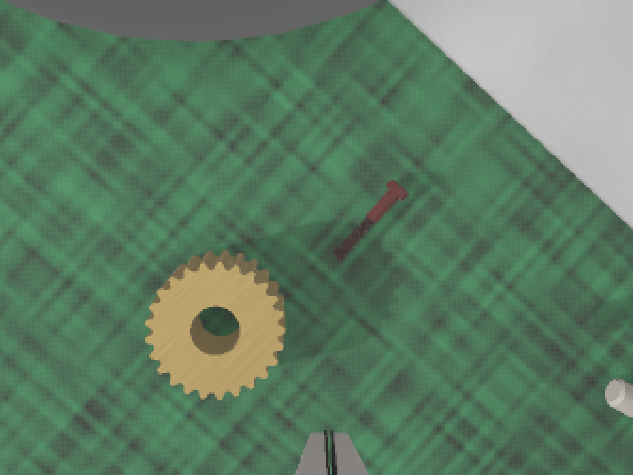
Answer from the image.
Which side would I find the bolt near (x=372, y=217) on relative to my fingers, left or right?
Easy: right.
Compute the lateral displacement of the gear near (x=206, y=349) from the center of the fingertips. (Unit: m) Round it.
Approximately 0.03 metres left.
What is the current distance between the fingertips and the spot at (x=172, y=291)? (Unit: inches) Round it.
Distance is 2 inches.
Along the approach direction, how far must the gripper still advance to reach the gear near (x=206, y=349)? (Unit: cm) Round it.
Something like 2 centimetres.
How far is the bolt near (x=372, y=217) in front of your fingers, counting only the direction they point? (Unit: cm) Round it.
The bolt near (x=372, y=217) is 3 centimetres ahead.
